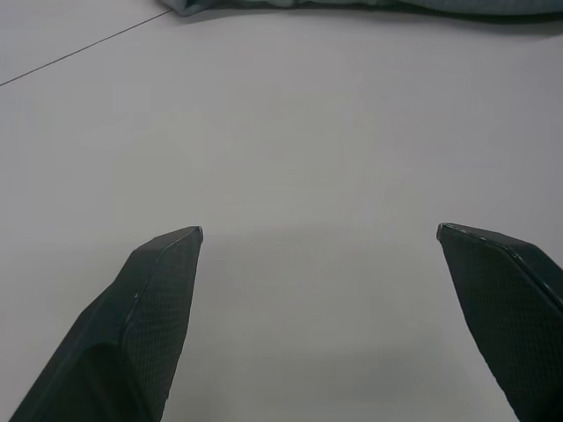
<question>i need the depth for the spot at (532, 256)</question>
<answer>0.068 m</answer>
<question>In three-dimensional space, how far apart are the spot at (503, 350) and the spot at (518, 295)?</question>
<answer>0.014 m</answer>
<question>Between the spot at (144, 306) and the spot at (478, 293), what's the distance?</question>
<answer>0.073 m</answer>
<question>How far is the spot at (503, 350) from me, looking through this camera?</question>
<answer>0.072 m</answer>
